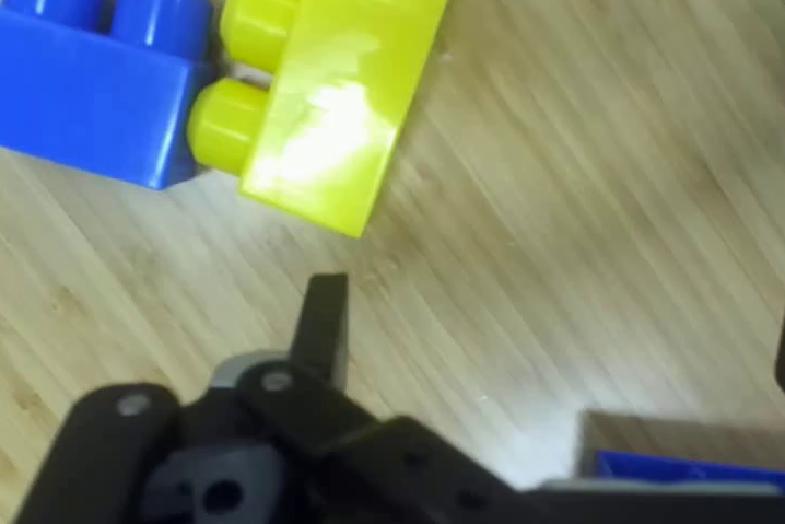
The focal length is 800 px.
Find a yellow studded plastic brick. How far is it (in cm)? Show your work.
Location: (336, 35)
Endpoints: (228, 4), (420, 73)
Size in the image = sqrt((420 - 228)^2 + (73 - 4)^2) = 204 px
True size ≈ 5.8 cm
Depth = focal length * true size / size in the image = 800 * 5.8 / 204 = 22.7 cm
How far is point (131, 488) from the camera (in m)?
0.091
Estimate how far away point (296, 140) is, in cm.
22.6
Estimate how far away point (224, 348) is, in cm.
27.0
